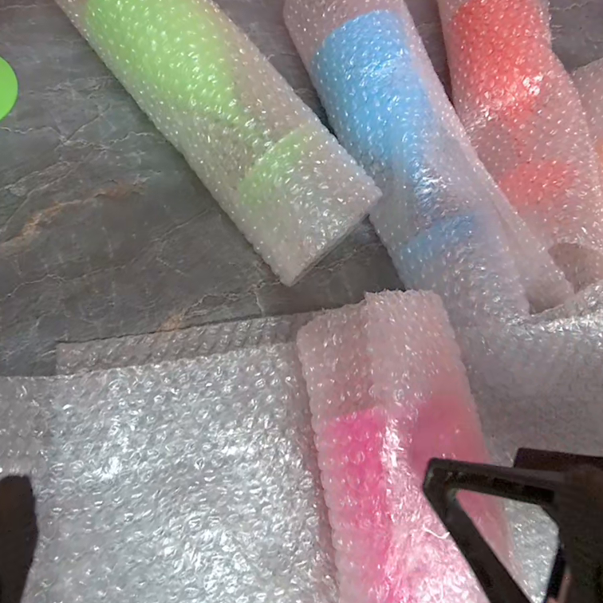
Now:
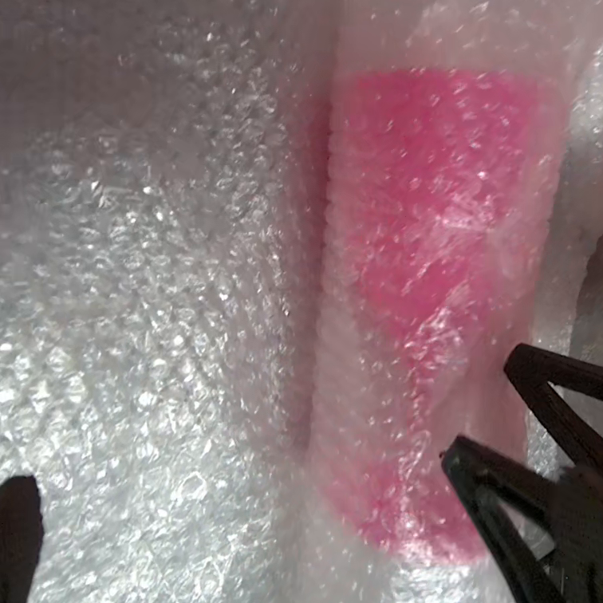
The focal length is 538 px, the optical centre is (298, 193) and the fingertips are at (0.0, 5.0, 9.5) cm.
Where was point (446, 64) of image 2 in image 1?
[369, 410]
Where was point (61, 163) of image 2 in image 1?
[170, 545]
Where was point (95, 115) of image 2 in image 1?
[186, 507]
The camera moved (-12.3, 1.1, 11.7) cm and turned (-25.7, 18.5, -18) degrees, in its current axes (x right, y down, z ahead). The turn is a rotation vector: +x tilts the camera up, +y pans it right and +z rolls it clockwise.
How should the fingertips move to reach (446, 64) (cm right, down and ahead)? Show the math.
Match in image 1: (369, 410)
Lens distortion: small
With the camera's turn undone = (369, 410) rotated by (25.7, -18.5, 18) degrees = (164, 145)
Parallax in x = 164 - 446 = -282 px
Pixels from centre = 164 - 298 = -134 px
Depth = (focal length · move right - pixels from centre · move ahead) / parallax = (538 · (-12.3) - (-134) · 11.7) / (-282) = (-6617.4 - (-1567.8)) / (-282) = -5049.6 / (-282) = 17.9 cm
Right of the camera ≈ 4.9 cm
Down from the camera ≈ -4.0 cm
Offset = (right, down, depth) - fingertips = (4.9, -4.0, 17.9) - (0.0, 5.0, 9.5) = (4.9, -9.0, 8.4) cm
Is that point where the fingertips would close? no
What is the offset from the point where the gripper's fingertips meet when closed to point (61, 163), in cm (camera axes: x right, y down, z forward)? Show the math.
Match in image 1: (170, 545)
Lens distortion: small
With the camera's turn undone = (170, 545) rotated by (25.7, -18.5, 18) degrees = (-69, 213)
Parallax in x = -69 - 61 = -130 px
Pixels from centre = -69 - 298 = -367 px
Depth = (focal length · move right - pixels from centre · move ahead) / parallax = (538 · (-12.3) - (-367) · 11.7) / (-130) = (-6617.4 - (-4293.9)) / (-130) = -2323.5 / (-130) = 17.9 cm
Right of the camera = (x - centre x) · depth / focal length = (61 - 298) · 17.9 / 538 = -7.9 cm
Down from the camera = (y - centre y) · depth / focal length = (163 - 193) · 17.9 / 538 = -1.0 cm
Offset = (right, down, depth) - fingertips = (-7.9, -1.0, 17.9) - (0.0, 5.0, 9.5) = (-7.9, -6.0, 8.4) cm
Is that point where the fingertips would close? no
